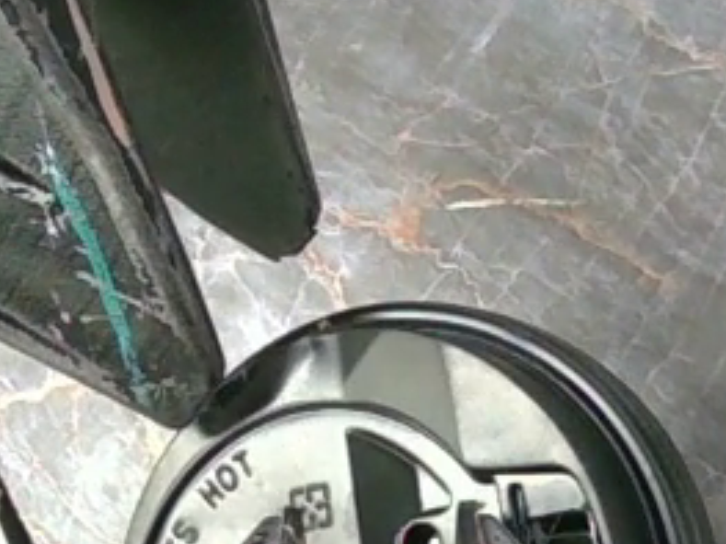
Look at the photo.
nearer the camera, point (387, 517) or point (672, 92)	point (387, 517)
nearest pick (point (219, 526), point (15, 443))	point (219, 526)
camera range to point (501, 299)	280 millimetres
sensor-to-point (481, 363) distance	164 millimetres
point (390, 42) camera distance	317 millimetres
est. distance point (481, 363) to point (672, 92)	134 millimetres
